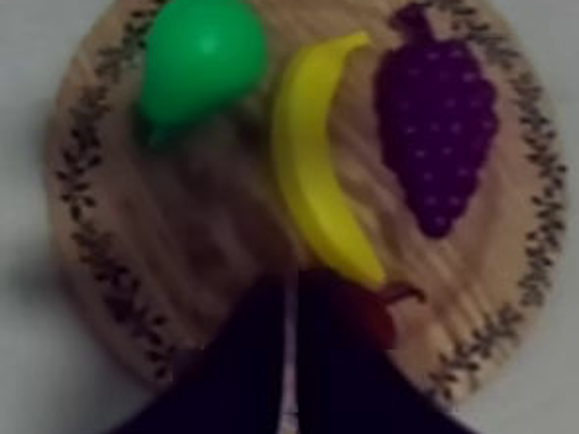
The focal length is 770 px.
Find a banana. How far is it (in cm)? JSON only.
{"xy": [316, 185], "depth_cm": 39.9}
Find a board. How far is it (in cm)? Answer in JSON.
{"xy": [209, 224], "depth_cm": 41.5}
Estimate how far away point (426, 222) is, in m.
0.426
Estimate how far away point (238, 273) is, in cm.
41.3
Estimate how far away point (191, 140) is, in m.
0.422
